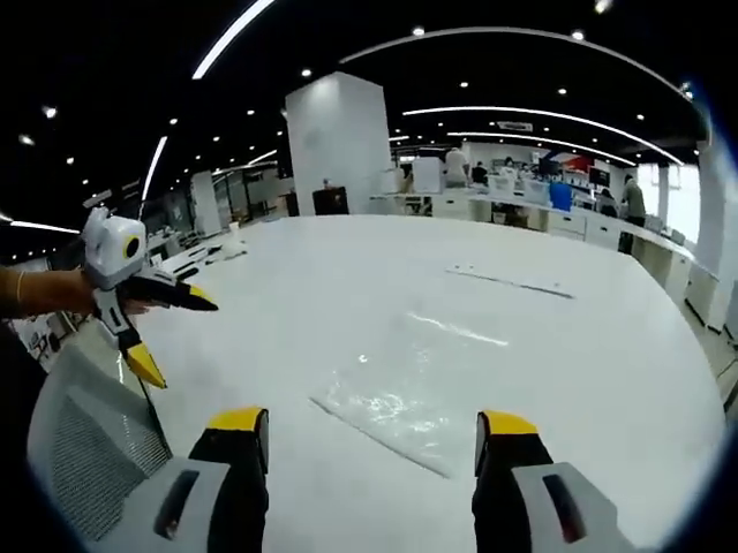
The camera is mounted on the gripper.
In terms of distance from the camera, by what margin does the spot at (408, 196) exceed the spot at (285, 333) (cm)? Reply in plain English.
In this image, the spot at (408, 196) is behind the spot at (285, 333) by roughly 195.1 cm.

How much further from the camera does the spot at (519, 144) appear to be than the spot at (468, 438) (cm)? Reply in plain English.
Behind the spot at (468, 438), at a greater camera distance, sits the spot at (519, 144), by 419.3 cm.

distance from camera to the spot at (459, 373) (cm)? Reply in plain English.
The distance from the camera to the spot at (459, 373) is 26.1 cm.

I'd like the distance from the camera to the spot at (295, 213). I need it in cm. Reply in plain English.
The spot at (295, 213) appears at a camera distance of 319.1 cm.

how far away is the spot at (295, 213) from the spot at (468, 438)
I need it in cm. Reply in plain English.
Measured in 3D, the distance from the spot at (468, 438) to the spot at (295, 213) is 345.4 cm.

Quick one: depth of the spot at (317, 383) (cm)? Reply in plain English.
The range from the camera to the spot at (317, 383) is 26.9 cm.

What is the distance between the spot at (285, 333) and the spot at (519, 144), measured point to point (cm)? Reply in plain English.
In the real scene, the spot at (285, 333) and the spot at (519, 144) are separated by 672.9 cm, point to point.

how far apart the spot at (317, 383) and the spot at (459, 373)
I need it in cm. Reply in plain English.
The distance from the spot at (317, 383) to the spot at (459, 373) is 16.7 cm.

